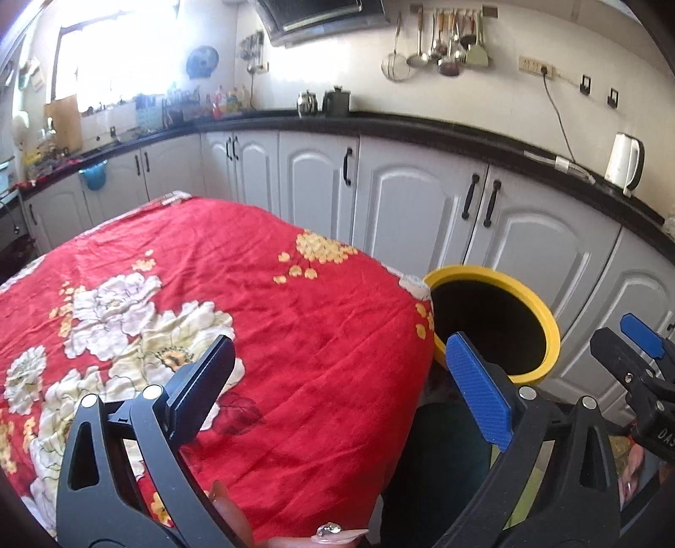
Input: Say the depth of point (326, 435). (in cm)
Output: ~16.5 cm
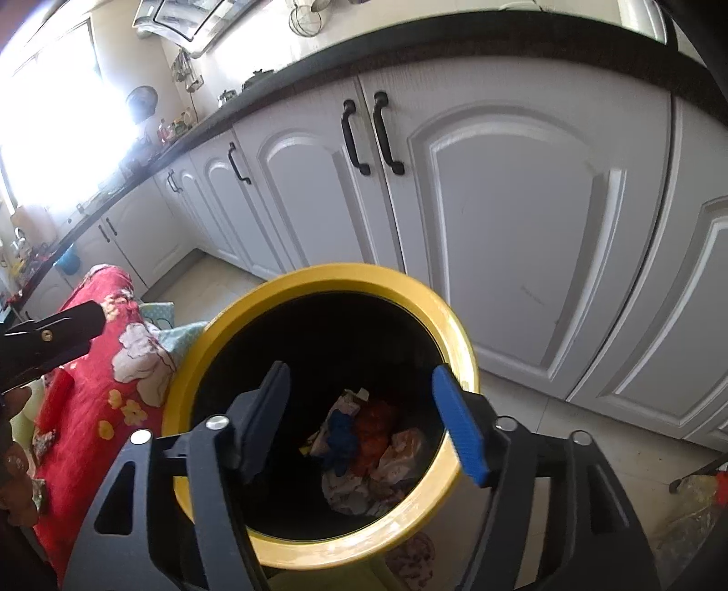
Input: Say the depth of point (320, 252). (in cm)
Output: ~66.3 cm
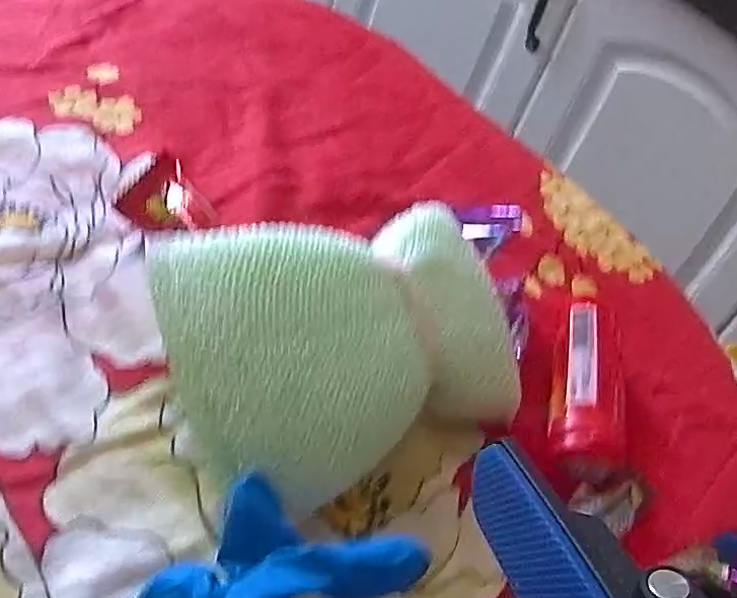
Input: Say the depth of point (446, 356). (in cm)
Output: ~19.6 cm
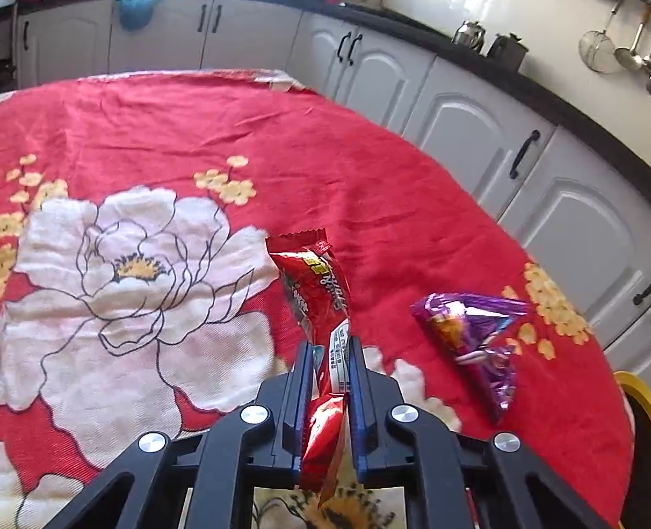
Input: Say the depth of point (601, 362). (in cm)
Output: ~20.0 cm
